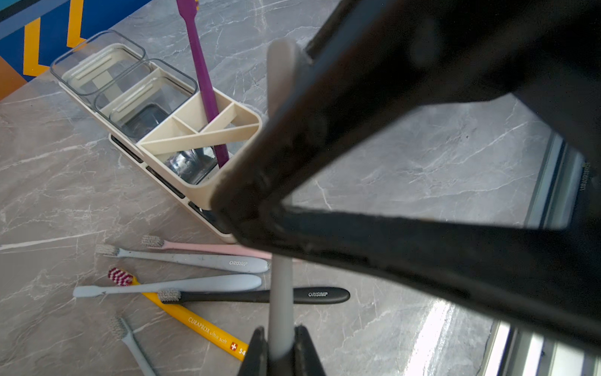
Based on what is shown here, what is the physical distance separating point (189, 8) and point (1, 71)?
0.449m

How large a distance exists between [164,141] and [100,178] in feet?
0.630

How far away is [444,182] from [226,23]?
1.446 feet

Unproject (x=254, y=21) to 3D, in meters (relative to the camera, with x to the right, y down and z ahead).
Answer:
(-0.086, -0.286, 0.468)

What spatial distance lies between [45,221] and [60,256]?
55 millimetres

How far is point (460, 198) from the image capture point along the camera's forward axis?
11.93 inches

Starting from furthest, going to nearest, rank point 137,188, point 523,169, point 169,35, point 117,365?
1. point 169,35
2. point 523,169
3. point 137,188
4. point 117,365

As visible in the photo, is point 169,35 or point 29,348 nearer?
point 29,348

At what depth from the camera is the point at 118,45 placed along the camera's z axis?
0.273 meters

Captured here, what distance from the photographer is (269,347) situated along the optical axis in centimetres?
7.8

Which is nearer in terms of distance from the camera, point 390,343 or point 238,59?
point 390,343

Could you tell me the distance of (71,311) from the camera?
0.235 meters

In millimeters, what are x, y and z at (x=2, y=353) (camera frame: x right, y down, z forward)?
(-286, 149, 215)

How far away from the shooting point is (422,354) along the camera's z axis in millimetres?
230

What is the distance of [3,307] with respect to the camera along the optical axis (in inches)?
9.20

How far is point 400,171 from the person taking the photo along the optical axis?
31.9 centimetres

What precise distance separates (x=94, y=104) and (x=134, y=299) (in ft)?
0.599

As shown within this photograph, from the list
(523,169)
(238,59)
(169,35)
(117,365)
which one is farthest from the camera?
(169,35)

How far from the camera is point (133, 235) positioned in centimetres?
27.3

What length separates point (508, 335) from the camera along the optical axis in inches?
9.48

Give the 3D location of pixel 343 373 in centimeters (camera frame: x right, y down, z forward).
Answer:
(3.7, 15.3, 22.0)

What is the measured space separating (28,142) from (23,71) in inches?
6.16

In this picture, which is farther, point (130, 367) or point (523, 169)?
point (523, 169)
